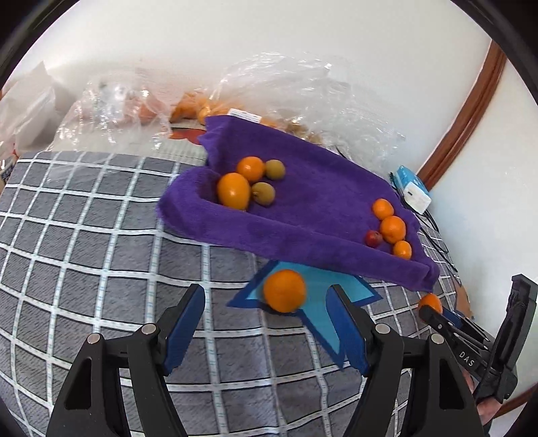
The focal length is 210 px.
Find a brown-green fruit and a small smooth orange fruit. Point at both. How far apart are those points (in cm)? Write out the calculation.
Brown-green fruit: pixel (262, 190), depth ≈ 20.9 cm
Small smooth orange fruit: pixel (284, 288), depth ≈ 14.4 cm
Offset in the image plane ≈ 8.6 cm
Depth offset = 20.9 - 14.4 = 6.5 cm
Straight-line distance = sqrt(offset in the image plane^2 + depth offset^2) = sqrt(8.6^2 + 6.5^2) = 10.8 cm
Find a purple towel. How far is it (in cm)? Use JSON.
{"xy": [318, 220], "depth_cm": 24.1}
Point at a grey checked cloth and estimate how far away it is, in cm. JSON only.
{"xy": [88, 258], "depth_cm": 11.9}
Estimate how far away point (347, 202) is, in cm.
29.8
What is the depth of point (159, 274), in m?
0.137
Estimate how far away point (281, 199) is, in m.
0.239
